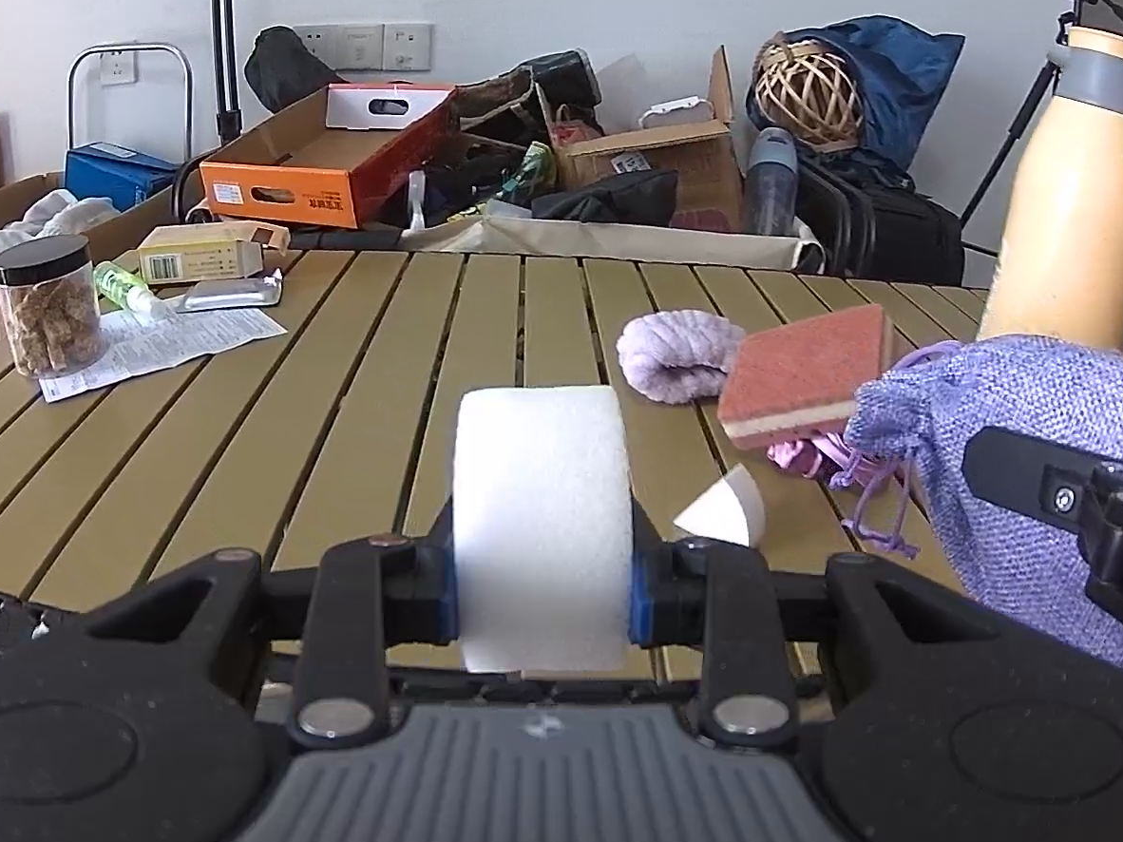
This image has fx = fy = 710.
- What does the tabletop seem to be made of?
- It seems to be made of tan slats, with narrow gaps between them.
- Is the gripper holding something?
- Yes, it is holding a white block between its jaws.
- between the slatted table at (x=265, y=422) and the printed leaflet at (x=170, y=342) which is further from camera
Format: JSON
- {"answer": "printed leaflet"}
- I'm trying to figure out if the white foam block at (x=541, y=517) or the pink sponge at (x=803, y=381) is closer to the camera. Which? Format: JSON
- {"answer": "white foam block"}
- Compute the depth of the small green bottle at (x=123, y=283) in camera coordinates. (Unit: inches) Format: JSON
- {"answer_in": 22.8}
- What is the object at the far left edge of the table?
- It is a clear jar with a black lid, holding brown chunks.
